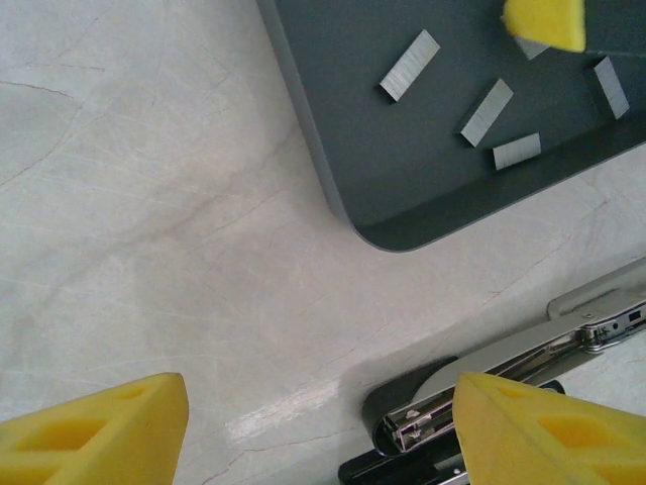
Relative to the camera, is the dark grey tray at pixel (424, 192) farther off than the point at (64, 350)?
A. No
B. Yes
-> B. Yes
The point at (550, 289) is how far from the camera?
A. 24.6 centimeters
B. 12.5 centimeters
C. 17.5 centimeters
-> A. 24.6 centimeters
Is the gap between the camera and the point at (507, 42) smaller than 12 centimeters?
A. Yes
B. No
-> B. No
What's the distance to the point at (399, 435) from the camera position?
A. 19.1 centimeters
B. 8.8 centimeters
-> A. 19.1 centimeters
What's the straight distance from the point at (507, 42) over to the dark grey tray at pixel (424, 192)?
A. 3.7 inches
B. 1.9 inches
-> A. 3.7 inches
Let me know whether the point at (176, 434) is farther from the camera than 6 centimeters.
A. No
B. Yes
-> B. Yes
